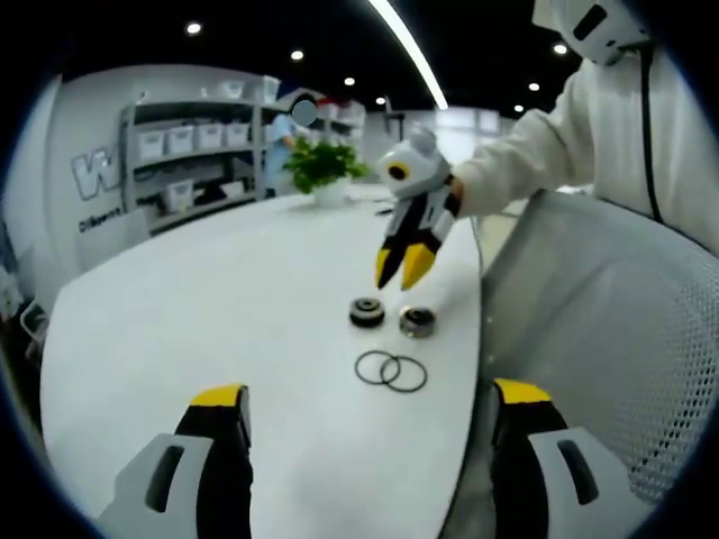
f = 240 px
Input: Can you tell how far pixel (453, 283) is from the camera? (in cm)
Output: ~36.9 centimetres
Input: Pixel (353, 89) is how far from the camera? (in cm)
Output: ~390.6 centimetres
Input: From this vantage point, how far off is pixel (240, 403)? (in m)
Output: ~0.081 metres
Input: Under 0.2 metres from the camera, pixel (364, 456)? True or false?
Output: True
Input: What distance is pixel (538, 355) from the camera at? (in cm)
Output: ~16.0 centimetres
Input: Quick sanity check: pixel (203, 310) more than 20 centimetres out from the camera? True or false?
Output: True
